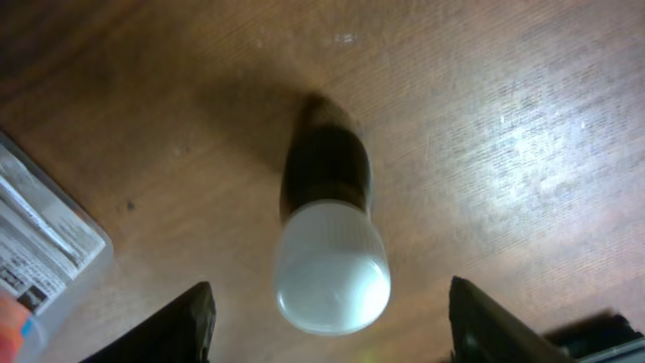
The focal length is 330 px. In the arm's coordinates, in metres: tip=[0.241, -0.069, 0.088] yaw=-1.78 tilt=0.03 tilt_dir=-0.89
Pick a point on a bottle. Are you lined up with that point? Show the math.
Bottle: at (333, 271)
Going straight down, the gripper lands at: (318, 300)
Error right in the image ≈ 0.004 m
Error up in the image ≈ 0.019 m
Image right, in the arm's axes = (cos(yaw), sin(yaw)) = (cos(-1.78), sin(-1.78)) = (-0.208, -0.978)
Image up, in the arm's axes = (-sin(yaw), cos(yaw)) = (0.978, -0.208)
Move = error right × image right + error up × image up = 0.004 × (-0.208, -0.978) + 0.019 × (0.978, -0.208) = (0.018, -0.008) m
Target = tip + move = (0.241, -0.069) + (0.018, -0.008) = (0.259, -0.077) m
Length of the move = √(0.018² + (-0.008)²) = 0.01970 m
Lined up (within 0.02 m)? 0.01970 < 0.02, so yes
